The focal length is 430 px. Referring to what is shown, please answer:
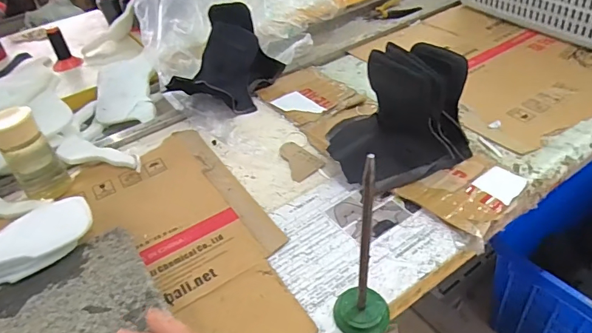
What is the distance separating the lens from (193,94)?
908 mm

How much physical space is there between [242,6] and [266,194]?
413 mm

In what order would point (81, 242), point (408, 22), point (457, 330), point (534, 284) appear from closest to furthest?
point (81, 242), point (534, 284), point (408, 22), point (457, 330)

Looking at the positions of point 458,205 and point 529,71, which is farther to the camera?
point 529,71

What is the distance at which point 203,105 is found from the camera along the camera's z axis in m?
0.850

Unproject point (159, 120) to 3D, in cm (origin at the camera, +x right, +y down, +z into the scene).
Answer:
(-27.0, -9.1, 84.0)

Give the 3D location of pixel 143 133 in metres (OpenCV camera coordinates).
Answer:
(-0.297, -0.065, 0.829)

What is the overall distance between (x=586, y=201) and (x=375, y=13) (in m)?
0.855

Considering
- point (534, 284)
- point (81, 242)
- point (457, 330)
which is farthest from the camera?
point (457, 330)

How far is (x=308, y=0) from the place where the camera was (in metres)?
1.127

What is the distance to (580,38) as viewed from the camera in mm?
946

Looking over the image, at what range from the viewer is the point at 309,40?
1052 mm

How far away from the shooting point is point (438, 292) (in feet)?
4.282

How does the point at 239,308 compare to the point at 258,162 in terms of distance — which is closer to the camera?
the point at 239,308

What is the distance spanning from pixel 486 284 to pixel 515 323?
252 mm

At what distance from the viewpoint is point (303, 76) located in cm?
93.6

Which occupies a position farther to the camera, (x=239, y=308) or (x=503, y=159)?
(x=503, y=159)

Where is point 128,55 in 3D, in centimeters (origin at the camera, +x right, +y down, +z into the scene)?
(-45.2, -30.0, 114.6)

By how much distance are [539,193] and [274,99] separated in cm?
49.3

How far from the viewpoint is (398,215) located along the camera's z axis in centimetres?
61.2

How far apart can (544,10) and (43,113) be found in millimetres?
1114

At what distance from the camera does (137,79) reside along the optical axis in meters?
0.908

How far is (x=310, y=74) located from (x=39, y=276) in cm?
63.6
